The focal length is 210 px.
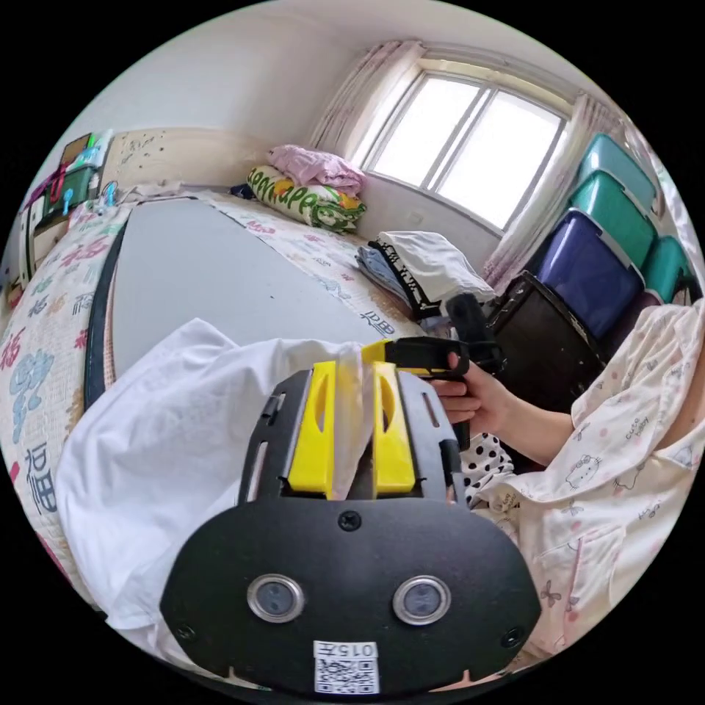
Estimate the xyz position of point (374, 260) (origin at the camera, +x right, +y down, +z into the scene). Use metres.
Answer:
(0.102, -0.507, 0.988)

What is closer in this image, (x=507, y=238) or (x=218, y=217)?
(x=218, y=217)

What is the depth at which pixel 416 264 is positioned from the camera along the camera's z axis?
864mm

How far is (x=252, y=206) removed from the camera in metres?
1.568

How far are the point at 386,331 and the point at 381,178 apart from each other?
7.102 feet

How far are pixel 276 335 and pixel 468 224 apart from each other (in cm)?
200.0

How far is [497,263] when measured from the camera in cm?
124.9

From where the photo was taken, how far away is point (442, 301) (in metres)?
0.798

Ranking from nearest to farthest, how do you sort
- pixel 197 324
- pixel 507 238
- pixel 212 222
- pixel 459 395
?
pixel 459 395 → pixel 197 324 → pixel 212 222 → pixel 507 238

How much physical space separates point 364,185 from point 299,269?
1.936m

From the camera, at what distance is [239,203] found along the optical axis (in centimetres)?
154.2

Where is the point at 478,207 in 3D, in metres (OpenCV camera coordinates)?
(1.269, -1.559, 1.551)

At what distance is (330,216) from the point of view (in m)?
1.740

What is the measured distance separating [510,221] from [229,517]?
8.221 feet

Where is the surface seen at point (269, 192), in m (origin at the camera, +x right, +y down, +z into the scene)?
(-0.899, -1.742, 1.633)

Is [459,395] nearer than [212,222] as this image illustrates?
Yes

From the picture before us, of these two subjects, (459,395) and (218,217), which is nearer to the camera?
(459,395)

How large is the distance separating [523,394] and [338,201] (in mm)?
2196

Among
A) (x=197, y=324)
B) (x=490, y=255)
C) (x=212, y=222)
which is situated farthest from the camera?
(x=490, y=255)

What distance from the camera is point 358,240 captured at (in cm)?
197.6

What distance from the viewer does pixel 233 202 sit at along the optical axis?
148.2cm

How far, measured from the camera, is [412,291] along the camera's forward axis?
85.5 cm

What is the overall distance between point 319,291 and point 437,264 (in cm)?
54.7
